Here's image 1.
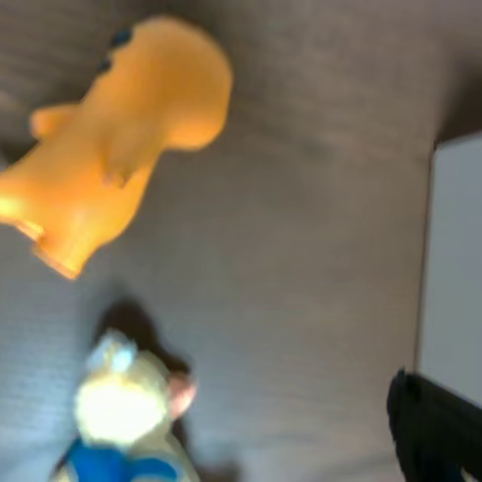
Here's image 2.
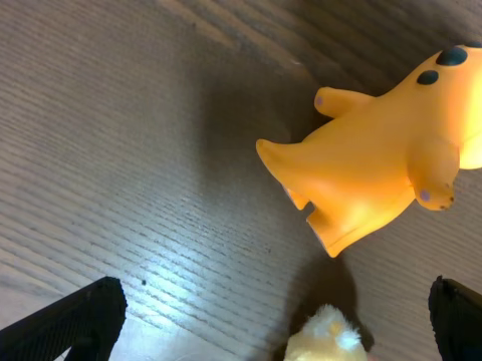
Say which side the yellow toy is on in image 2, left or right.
Right
